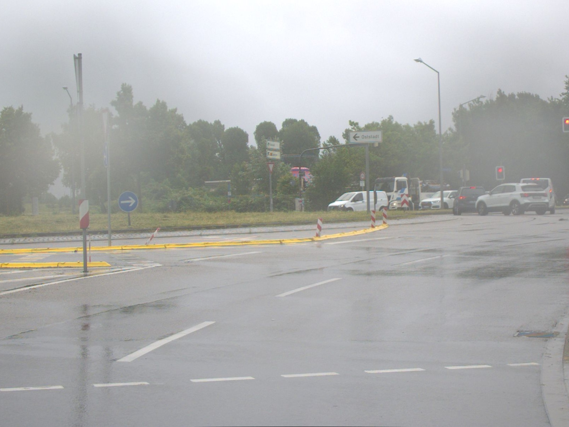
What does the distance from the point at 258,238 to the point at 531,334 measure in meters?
18.9

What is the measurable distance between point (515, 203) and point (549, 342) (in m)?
48.2

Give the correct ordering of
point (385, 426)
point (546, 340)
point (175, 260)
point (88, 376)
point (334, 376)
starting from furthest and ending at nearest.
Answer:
point (175, 260) > point (88, 376) > point (546, 340) > point (334, 376) > point (385, 426)

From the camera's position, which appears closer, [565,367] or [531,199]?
[565,367]

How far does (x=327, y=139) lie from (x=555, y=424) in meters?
38.0

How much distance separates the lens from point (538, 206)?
5815cm

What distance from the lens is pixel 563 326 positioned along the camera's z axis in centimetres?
1304

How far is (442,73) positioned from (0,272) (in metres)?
27.2

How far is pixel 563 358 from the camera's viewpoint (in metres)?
10.8

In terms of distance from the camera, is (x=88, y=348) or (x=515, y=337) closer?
(x=515, y=337)

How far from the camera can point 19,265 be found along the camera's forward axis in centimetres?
2189

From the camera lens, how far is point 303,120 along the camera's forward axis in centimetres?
4598

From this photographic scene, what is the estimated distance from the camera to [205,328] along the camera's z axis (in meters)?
12.9

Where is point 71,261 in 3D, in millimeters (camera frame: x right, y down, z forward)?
(-3826, 852, 21938)

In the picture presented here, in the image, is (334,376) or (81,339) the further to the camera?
(81,339)

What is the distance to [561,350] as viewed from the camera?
11.4 metres

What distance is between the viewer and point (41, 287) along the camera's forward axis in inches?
704

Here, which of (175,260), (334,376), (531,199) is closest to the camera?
(334,376)

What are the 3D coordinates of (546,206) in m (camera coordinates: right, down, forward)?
(12.58, -0.32, 58.38)

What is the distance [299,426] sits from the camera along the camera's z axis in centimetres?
773

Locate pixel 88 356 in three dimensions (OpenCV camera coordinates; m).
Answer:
(-3.35, 2.43, 20.88)

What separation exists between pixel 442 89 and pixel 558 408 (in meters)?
37.3

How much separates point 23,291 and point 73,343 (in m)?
3.70
